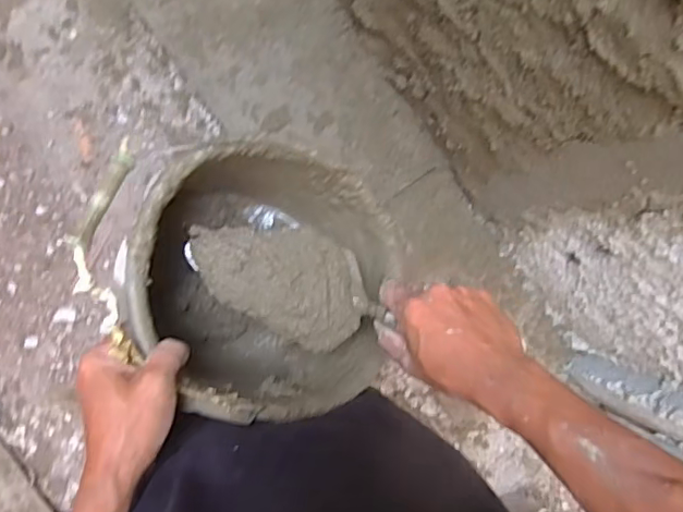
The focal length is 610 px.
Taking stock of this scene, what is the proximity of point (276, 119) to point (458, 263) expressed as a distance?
1.641 ft

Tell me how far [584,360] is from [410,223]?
48.6cm

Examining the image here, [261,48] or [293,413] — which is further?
[261,48]

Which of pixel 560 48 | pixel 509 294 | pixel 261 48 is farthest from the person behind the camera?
pixel 509 294

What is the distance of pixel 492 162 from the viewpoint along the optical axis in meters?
1.070

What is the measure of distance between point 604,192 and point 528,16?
27.5 cm

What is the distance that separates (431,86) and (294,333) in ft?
2.327

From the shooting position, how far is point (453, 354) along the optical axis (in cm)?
48.3

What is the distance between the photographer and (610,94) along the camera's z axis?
2.299 ft

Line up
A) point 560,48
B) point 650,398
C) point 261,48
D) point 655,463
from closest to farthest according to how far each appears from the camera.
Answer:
point 655,463, point 560,48, point 650,398, point 261,48

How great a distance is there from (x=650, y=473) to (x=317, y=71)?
1046mm

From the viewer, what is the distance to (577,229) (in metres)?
1.017

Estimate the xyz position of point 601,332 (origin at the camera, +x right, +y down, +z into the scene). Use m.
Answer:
(0.511, 0.151, 1.209)

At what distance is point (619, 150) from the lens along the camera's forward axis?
760 millimetres

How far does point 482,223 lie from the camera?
132.6 cm

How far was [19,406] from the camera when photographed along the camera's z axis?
128.0 cm

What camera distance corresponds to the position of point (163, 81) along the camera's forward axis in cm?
129.2

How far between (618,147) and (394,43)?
1.673ft

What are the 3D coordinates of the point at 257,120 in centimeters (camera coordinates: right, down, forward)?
(-17.3, -27.9, 125.2)

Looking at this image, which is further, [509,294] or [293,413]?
[509,294]

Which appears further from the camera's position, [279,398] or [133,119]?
[133,119]

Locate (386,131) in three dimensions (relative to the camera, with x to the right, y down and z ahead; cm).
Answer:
(9.3, -26.0, 127.4)

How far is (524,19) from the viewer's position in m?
0.744
